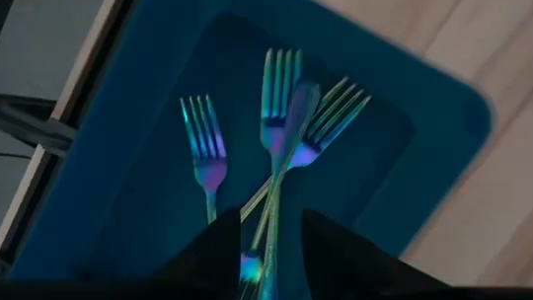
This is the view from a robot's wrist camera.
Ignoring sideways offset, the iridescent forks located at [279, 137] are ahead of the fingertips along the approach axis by 121 millimeters.
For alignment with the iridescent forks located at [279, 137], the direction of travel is right.
